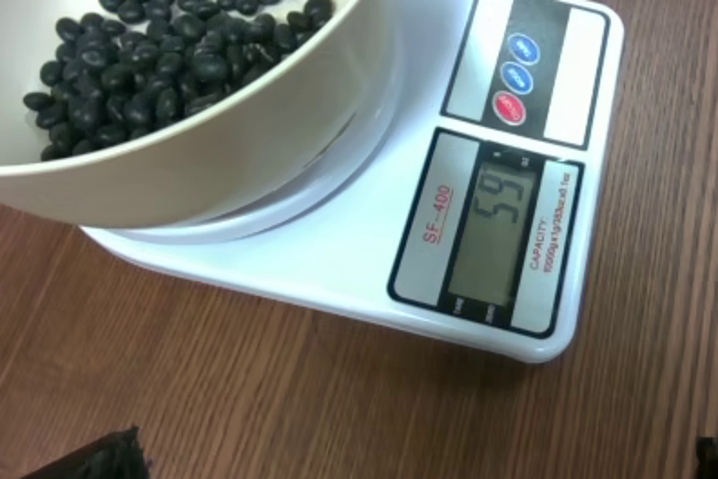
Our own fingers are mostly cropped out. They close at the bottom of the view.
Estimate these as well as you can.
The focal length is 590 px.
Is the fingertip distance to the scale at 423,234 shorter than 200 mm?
Yes.
